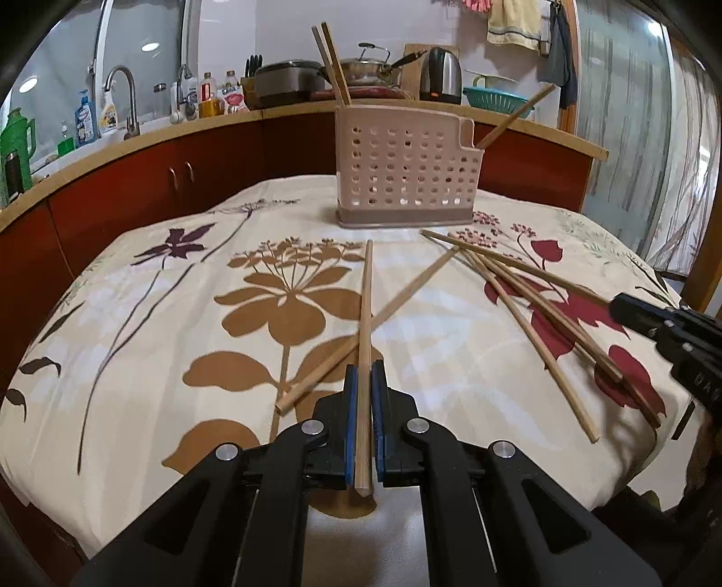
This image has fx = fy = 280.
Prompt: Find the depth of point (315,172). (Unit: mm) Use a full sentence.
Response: The depth of point (315,172) is 877mm.

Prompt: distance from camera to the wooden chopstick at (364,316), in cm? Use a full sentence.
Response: Seen from the camera, the wooden chopstick at (364,316) lies at a depth of 18.9cm.

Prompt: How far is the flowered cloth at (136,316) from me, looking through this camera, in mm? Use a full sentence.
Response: From where the picture was taken, the flowered cloth at (136,316) is about 194mm away.

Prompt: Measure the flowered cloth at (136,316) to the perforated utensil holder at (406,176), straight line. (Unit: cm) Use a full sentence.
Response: As the crow flies, the flowered cloth at (136,316) to the perforated utensil holder at (406,176) is 32.2cm.

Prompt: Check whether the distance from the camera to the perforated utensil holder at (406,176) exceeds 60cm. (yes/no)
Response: No

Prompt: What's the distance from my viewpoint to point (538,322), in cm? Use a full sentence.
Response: Looking through the camera, point (538,322) is about 19.8cm away.

